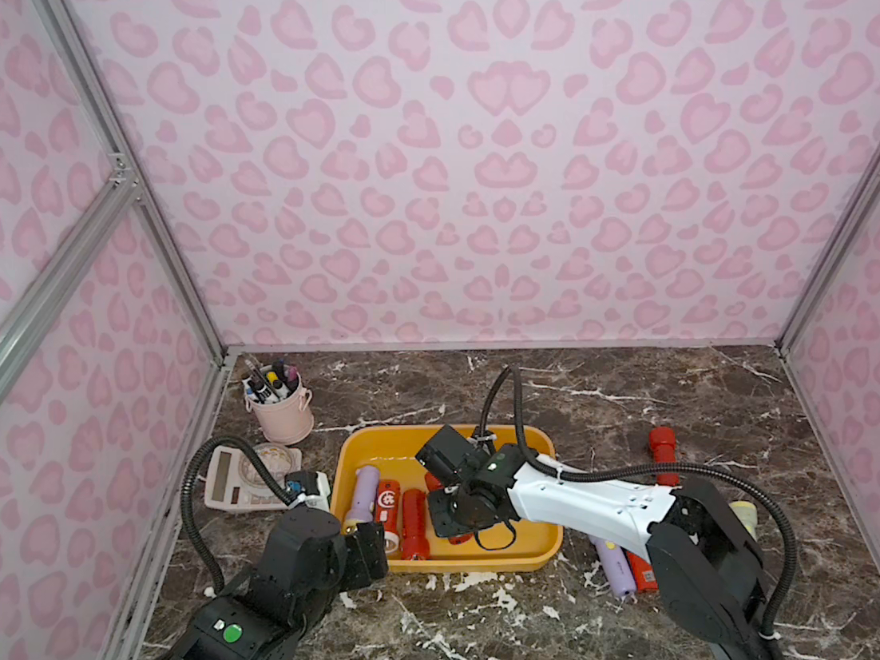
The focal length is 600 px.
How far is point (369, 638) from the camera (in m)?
0.863
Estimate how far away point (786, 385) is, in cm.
116.6
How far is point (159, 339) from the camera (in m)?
1.074
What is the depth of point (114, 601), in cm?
94.2
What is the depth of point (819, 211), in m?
1.037
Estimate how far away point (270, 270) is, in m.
1.126
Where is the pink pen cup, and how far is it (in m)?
(287, 421), 1.071 m
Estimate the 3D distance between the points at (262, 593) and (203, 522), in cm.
49.2
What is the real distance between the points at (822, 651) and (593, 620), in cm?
32.1
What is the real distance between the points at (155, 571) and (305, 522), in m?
0.532
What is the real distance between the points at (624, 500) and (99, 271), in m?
0.847
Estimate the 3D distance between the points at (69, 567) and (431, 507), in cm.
51.6
